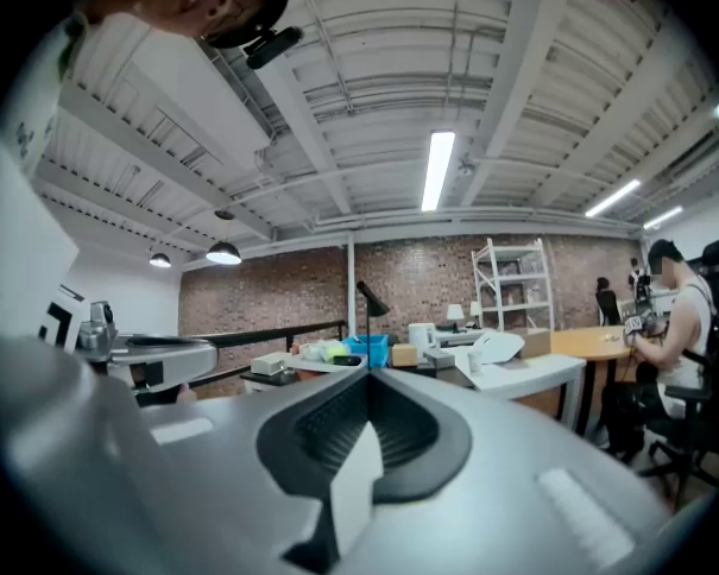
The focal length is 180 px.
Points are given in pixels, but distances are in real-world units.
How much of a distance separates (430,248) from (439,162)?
1.671 metres

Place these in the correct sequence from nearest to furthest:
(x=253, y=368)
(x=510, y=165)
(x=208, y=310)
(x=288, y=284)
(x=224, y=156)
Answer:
(x=253, y=368)
(x=224, y=156)
(x=510, y=165)
(x=288, y=284)
(x=208, y=310)

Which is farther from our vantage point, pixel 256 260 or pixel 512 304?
pixel 256 260

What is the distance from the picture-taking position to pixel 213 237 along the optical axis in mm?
3700

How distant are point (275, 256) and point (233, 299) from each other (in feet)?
4.856

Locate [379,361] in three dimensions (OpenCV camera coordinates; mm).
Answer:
(117, 442, 1017)

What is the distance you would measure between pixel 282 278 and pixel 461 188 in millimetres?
3505

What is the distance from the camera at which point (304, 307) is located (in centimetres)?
323.3

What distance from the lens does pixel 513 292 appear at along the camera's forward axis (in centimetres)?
224.6

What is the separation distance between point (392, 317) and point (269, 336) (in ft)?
6.535

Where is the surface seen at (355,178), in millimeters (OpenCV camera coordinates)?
(-62, -1501, 2248)

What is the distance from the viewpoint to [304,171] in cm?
208.5

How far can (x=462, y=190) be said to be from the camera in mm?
2139

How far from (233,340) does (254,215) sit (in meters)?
2.921

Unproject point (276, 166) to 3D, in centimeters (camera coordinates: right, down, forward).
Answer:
(-108.6, -154.0, 194.2)

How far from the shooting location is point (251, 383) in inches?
33.01

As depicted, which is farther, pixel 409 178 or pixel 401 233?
pixel 401 233

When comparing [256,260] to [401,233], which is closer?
[401,233]

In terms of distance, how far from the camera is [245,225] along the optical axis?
2.804 m

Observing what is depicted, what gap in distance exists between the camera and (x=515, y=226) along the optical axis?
243.9 centimetres

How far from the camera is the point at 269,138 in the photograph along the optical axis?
1283mm

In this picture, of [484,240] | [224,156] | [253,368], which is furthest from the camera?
[484,240]

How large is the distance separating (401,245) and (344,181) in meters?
1.385
